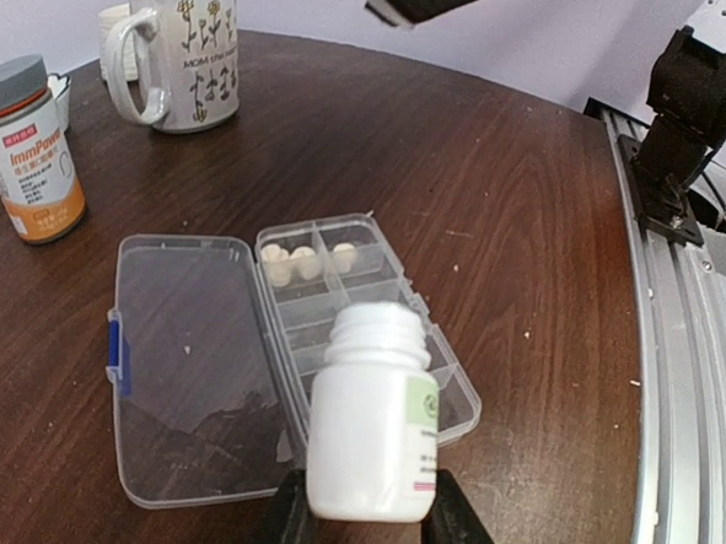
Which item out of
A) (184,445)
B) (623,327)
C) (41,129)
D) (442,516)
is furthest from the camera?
(623,327)

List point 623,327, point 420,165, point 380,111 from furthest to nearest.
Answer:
point 380,111 → point 420,165 → point 623,327

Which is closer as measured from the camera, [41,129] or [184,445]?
[184,445]

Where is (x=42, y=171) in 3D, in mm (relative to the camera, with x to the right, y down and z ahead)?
(-181, -58, 181)

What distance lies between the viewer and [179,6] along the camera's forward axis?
0.232 meters

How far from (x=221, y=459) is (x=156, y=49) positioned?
280mm

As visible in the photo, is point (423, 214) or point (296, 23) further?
point (296, 23)

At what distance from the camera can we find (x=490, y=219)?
0.873 feet

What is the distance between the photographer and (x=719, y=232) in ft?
0.979

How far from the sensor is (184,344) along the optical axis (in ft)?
0.574

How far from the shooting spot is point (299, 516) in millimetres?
73

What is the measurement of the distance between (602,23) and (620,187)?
0.920 ft

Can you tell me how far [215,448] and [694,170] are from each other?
0.425 m

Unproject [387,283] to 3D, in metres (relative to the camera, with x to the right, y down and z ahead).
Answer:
(0.012, 0.005, 0.200)

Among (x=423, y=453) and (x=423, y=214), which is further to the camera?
(x=423, y=214)

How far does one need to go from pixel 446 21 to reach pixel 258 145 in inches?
15.71

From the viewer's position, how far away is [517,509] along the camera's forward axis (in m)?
0.136

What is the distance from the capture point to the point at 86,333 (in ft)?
0.560

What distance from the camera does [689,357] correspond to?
0.195 meters

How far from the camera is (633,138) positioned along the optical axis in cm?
44.4

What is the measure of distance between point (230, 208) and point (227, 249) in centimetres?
3.9

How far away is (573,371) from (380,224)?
14.0 cm

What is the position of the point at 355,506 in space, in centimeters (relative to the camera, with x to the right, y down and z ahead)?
(-0.1, 4.4, 6.9)
